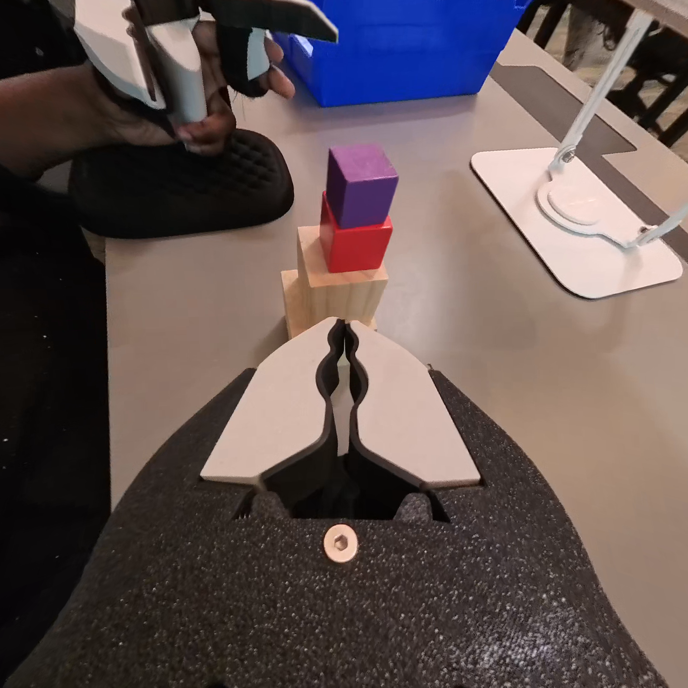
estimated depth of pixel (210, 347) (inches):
8
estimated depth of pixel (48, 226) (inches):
12
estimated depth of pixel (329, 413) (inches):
3
